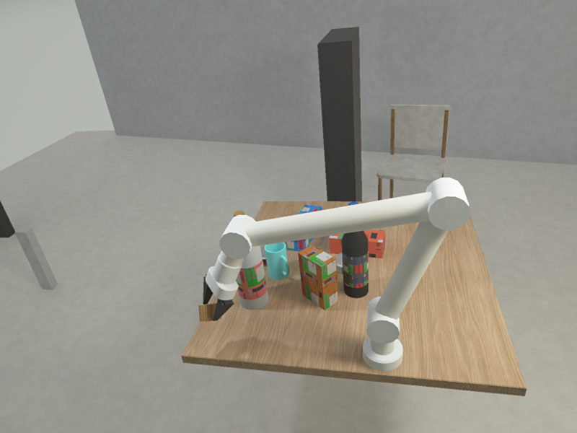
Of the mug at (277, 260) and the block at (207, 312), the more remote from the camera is the mug.
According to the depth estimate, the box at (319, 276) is 1.2 metres from the camera.
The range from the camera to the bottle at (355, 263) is 1.2 metres.
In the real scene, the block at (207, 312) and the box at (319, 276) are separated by 0.3 metres, point to point.
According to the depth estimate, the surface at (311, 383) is 2.1 metres from the camera.
